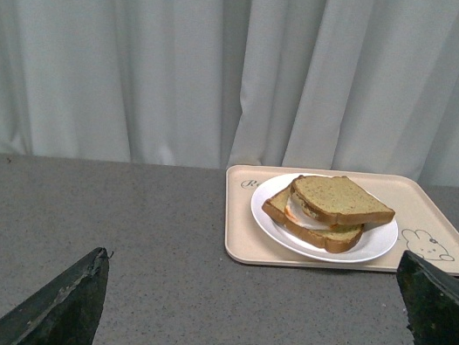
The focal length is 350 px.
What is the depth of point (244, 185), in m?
0.652
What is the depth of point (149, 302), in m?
0.419
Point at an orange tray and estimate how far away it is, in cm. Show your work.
Position in the image: (426, 232)
Opposite edges: (226, 213), (452, 226)
Size in the image = √((452 - 226)² + (226 - 213)²) = 226 px
Real size ≈ 38.4 cm
Distance from the camera = focal length · real size / size in the image = 350 · 38.4 / 226 = 59.5 cm
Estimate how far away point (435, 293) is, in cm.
8.1
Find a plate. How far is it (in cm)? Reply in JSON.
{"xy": [378, 239], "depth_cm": 50.1}
